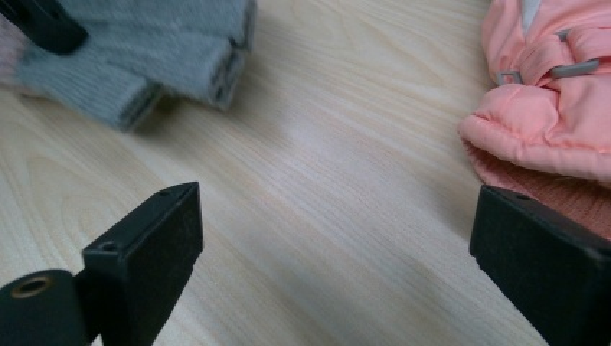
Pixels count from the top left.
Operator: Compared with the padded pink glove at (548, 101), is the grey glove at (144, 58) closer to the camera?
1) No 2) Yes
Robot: 1
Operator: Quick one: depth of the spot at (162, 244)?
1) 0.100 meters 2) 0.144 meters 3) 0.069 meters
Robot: 3
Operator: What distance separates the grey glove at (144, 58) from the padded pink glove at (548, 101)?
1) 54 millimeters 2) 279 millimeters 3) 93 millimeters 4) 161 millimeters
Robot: 4
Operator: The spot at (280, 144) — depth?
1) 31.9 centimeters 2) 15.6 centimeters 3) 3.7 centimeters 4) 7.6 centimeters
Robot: 2
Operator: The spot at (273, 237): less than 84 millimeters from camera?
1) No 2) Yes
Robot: 1
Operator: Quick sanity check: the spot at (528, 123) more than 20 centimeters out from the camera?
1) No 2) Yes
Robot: 1
